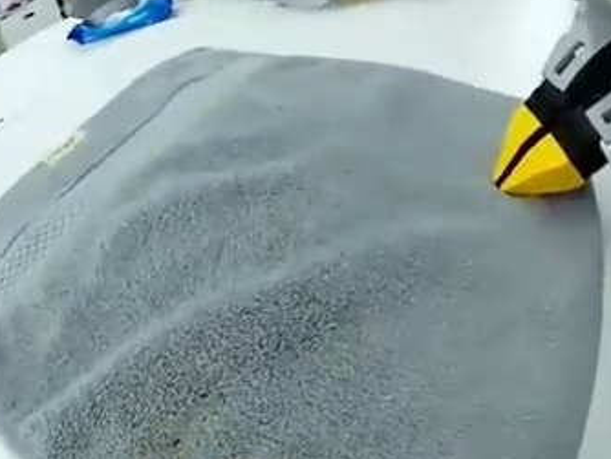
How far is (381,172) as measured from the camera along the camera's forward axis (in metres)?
0.21

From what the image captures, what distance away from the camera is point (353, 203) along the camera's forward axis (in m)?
0.19

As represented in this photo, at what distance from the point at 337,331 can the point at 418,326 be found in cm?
3.2

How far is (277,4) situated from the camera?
49.6 cm

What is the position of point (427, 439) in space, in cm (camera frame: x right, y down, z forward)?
(4.4, 7.0, 11.4)

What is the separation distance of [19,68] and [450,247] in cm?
70.9

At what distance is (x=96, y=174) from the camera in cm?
22.7

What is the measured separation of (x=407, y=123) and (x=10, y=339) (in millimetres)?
264

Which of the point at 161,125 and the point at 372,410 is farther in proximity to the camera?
the point at 161,125

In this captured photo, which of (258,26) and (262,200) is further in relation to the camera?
(258,26)

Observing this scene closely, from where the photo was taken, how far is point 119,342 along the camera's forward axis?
141mm

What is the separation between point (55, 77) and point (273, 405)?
49.0cm

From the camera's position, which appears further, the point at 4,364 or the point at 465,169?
the point at 465,169

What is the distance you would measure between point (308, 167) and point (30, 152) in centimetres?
24.2

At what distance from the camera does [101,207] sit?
202 millimetres

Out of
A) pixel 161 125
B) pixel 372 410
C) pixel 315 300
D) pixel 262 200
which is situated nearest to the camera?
pixel 372 410

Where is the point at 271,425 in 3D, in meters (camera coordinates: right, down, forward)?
(-0.010, 0.066, 0.119)

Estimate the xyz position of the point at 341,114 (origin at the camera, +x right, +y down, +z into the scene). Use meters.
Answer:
(0.025, -0.078, 0.253)

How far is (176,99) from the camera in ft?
0.94

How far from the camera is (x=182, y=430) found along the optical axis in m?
0.12

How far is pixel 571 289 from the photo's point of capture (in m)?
0.16

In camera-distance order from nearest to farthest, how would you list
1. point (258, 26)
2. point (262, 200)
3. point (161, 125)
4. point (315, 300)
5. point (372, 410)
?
1. point (372, 410)
2. point (315, 300)
3. point (262, 200)
4. point (161, 125)
5. point (258, 26)

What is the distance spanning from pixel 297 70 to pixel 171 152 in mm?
139
